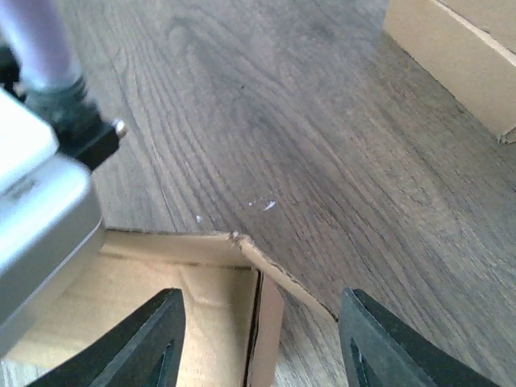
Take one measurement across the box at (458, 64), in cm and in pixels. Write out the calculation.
Real size ≈ 6.0 cm
Opposite edges: (441, 82), (488, 34)
Size in pixels = √((488 − 441)² + (82 − 34)²) = 67 px
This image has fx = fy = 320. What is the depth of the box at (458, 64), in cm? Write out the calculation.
Depth = focal length × real size ÷ size in pixels = 320 × 6.0 ÷ 67 = 28.7 cm
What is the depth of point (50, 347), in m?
0.127
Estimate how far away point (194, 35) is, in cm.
38.7
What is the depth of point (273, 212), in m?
0.273
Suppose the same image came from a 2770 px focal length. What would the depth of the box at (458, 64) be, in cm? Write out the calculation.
Depth = focal length × real size ÷ size in pixels = 2770 × 6.0 ÷ 67 = 248.1 cm
